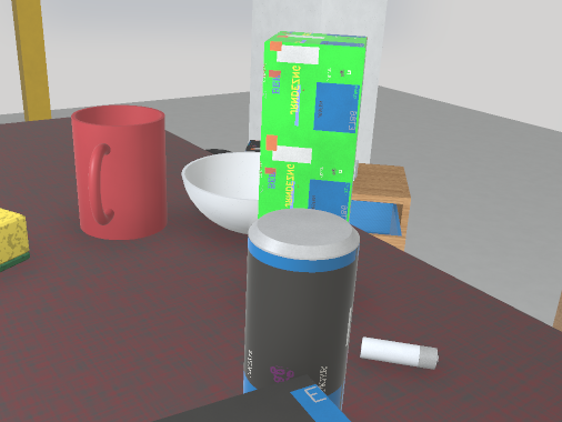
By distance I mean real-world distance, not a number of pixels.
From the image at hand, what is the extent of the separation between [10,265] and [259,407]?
337 millimetres

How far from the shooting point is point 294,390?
0.281 m

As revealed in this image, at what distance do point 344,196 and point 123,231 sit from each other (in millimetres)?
244

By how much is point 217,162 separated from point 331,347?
16.05 inches

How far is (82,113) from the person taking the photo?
597mm

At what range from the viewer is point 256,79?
8.521ft

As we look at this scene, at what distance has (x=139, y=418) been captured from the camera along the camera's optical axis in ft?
1.188

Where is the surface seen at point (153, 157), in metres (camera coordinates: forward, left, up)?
(0.577, 0.117, 0.049)

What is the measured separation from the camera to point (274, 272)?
0.280 m

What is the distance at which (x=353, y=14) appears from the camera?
7.512ft

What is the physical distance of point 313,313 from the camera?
0.934 feet

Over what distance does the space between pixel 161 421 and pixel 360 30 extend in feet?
7.326

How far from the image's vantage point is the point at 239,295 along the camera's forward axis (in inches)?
19.70

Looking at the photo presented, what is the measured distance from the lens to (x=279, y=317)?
287mm

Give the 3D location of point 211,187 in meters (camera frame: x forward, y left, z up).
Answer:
(0.665, 0.074, 0.025)

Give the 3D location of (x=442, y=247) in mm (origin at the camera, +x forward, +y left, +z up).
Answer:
(2769, -711, -159)

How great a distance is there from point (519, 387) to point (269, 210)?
8.01 inches
